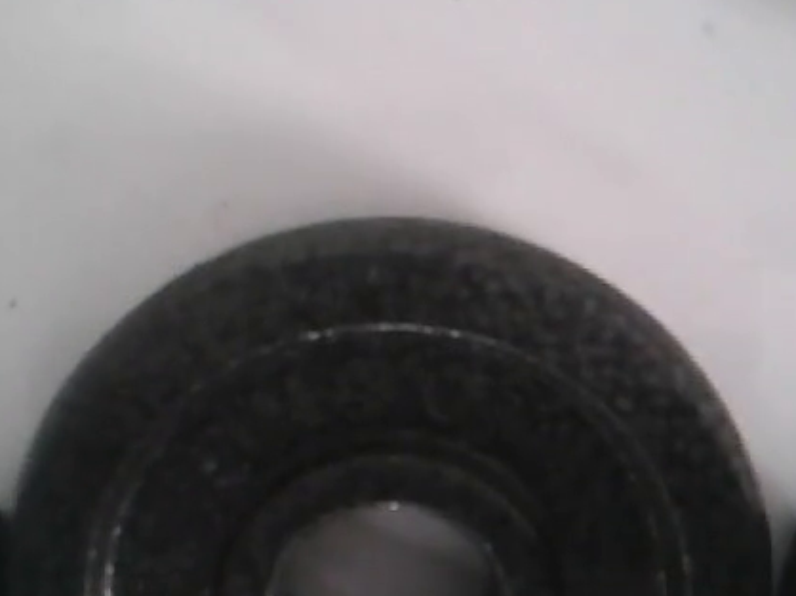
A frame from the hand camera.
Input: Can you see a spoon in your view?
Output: No, there's no spoon.
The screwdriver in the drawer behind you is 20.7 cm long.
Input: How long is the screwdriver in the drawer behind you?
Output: The screwdriver is 20.7 cm long.
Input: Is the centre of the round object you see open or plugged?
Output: It's open.
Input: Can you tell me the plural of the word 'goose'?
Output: Geese
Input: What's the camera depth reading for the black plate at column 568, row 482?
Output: Roughly 10.3cm.
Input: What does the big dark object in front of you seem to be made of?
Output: It looks like it is made of dark, painted metal.
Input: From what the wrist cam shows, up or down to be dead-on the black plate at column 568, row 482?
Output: Up, in its own frame.
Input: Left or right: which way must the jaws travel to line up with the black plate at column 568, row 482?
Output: Right for the black plate at column 568, row 482.
